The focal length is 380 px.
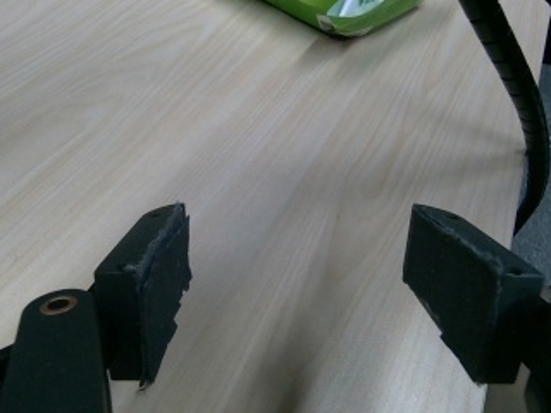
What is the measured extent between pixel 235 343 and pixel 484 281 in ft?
0.339

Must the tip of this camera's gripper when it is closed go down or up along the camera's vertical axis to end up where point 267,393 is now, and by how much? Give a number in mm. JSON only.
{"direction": "down", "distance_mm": 62}

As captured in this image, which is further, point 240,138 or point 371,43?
point 371,43

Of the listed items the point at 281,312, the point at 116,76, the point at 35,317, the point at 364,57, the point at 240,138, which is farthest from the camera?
the point at 364,57

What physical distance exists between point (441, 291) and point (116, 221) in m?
0.147

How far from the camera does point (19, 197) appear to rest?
18.1cm

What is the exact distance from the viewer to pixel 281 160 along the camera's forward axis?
0.206m

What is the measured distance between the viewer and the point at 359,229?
0.603ft

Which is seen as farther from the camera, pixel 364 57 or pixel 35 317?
pixel 364 57

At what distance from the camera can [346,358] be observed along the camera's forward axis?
0.149 m

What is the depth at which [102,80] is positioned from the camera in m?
0.236

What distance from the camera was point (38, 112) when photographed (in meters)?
0.216

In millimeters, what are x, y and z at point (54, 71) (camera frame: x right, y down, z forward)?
(-144, -88, 238)

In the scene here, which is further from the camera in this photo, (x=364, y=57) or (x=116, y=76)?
(x=364, y=57)

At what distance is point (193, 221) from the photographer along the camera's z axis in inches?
7.11

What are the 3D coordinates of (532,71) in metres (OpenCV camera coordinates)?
(0.186, -0.098, 0.273)

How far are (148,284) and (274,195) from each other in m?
0.126

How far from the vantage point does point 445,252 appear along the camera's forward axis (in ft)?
0.279

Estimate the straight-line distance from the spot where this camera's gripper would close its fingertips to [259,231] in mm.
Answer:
67

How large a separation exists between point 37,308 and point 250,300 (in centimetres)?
10.2

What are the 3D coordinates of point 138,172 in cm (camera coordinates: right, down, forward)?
(-7.2, -1.8, 19.5)

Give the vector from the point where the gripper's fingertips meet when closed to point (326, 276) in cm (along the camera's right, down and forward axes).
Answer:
(1.6, 2.4, 5.4)

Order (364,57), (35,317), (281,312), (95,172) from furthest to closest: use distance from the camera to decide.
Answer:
1. (364,57)
2. (95,172)
3. (281,312)
4. (35,317)

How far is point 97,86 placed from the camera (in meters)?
0.232

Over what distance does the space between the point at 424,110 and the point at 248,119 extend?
0.111 metres

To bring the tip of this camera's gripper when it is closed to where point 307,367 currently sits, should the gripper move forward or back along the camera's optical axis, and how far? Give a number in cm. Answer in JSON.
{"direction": "forward", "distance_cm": 3.2}

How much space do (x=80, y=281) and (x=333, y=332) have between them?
0.110 metres
